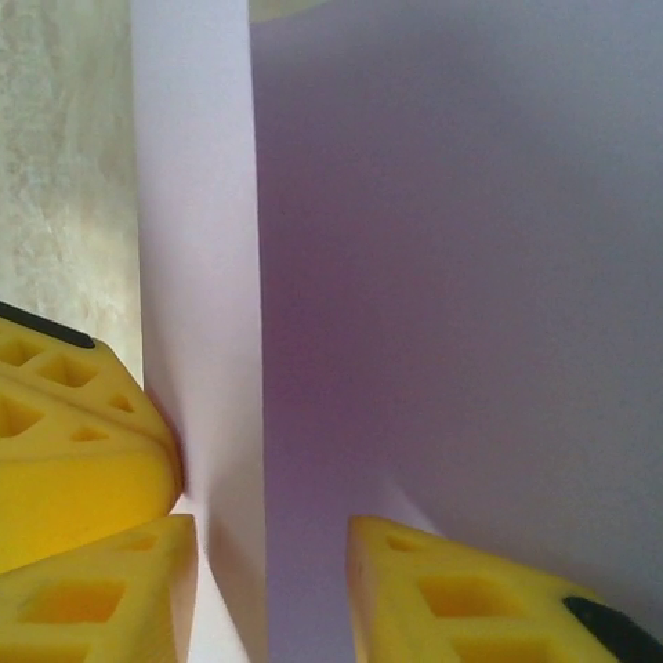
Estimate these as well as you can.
Prompt: How should the TCP move vertically in its camera image, up or down, to point straight at the paper at (450, 276)? Answer in a sentence.
Response: In the wrist camera frame, the gripper points at the paper at (450, 276) by going up.

Prompt: What's the along-axis gap between the gripper tips and the paper at (450, 276)? In inches, please. Answer in a sentence.
Response: To be level with the paper at (450, 276), the gripper must still advance 0.5 inches.

Prompt: sideways offset the paper at (450, 276) vs gripper
In inches, please. Answer in a sentence.
Response: The side-to-side move that centers the gripper on the paper at (450, 276) is 1.1 inches right.

